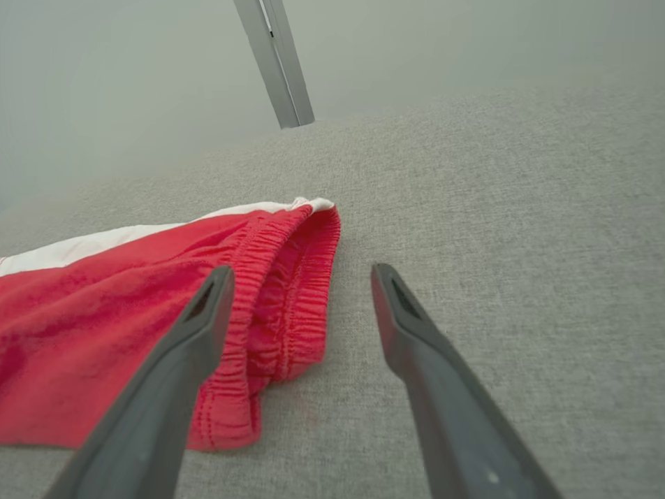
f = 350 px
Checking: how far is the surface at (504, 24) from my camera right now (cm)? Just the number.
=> 52.8
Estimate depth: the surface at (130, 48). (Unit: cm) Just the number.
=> 57.3
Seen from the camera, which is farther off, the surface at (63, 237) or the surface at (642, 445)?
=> surface at (63, 237)
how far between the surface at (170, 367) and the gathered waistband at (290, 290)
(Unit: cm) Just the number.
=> 8.9
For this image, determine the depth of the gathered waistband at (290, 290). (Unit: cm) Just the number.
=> 15.4
